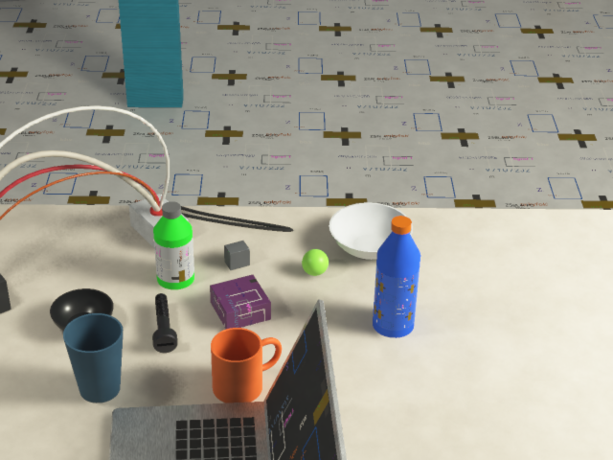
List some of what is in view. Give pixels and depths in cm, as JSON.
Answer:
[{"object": "bowl", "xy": [363, 228], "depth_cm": 204.0}, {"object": "cup", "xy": [100, 364], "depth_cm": 163.7}]

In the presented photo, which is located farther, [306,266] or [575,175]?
[575,175]

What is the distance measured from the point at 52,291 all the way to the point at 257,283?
0.339 meters

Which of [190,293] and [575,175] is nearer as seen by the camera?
[190,293]

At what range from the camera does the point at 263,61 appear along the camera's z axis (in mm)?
4035

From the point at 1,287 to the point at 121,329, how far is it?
274 mm

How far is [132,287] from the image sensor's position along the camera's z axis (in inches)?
75.21

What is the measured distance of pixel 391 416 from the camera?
168.2 centimetres

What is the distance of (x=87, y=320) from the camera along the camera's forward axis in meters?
1.685

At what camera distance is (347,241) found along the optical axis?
201.2cm

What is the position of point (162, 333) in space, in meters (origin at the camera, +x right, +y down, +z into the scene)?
(-0.219, 0.157, 1.763)

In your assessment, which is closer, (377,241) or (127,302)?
(127,302)

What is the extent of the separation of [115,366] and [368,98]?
91.36 inches

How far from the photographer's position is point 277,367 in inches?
69.32

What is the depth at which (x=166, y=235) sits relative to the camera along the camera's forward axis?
6.060ft

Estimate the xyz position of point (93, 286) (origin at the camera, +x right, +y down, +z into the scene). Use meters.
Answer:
(-0.351, 0.092, 1.911)

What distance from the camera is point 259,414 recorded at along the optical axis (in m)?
1.663

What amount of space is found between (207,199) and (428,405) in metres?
1.748
